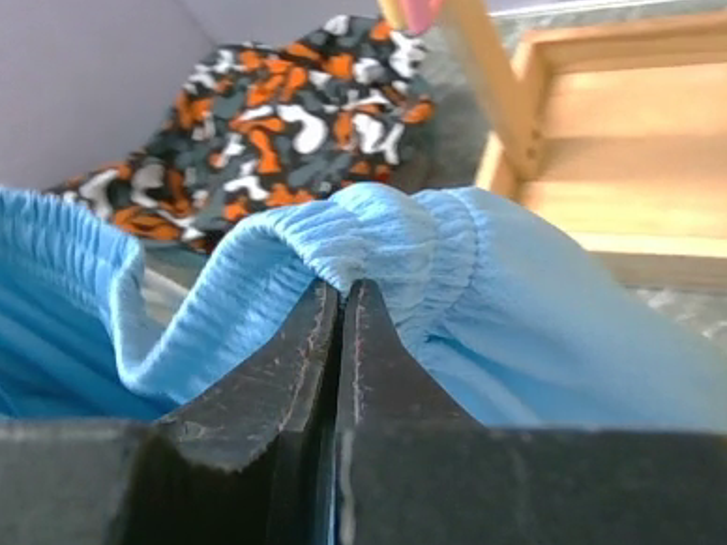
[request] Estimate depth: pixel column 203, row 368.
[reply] Looking through the camera, pixel column 203, row 368 is about 18.8cm away.
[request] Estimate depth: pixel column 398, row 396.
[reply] Looking through the camera, pixel column 398, row 396 is about 8.8cm away.
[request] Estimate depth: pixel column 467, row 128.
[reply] Looking through the camera, pixel column 467, row 128 is about 73.1cm away.
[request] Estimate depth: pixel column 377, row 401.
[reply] Looking through the camera, pixel column 377, row 401 is about 8.6cm away.
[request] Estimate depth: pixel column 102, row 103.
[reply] Looking through the camera, pixel column 102, row 103 is about 88.1cm away.
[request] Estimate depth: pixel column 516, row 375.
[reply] Looking through the camera, pixel column 516, row 375 is about 17.3cm away.
